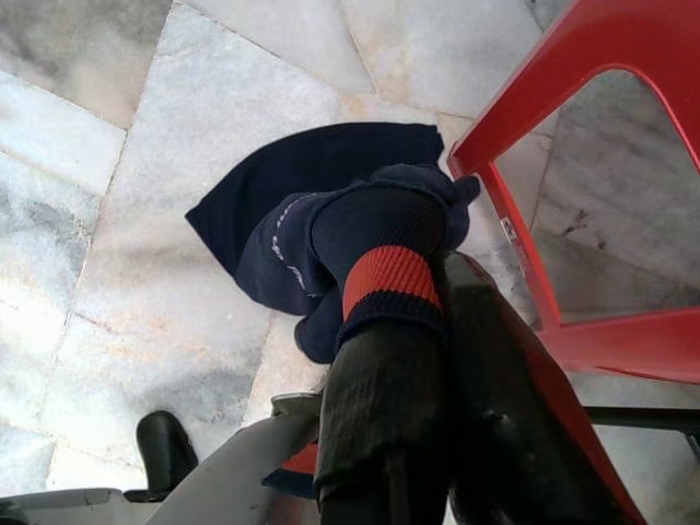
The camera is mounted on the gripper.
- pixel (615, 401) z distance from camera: 25.3 inches
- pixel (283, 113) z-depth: 26.5 inches
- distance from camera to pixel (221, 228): 26.1 inches
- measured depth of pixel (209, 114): 26.9 inches
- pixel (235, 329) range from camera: 25.7 inches
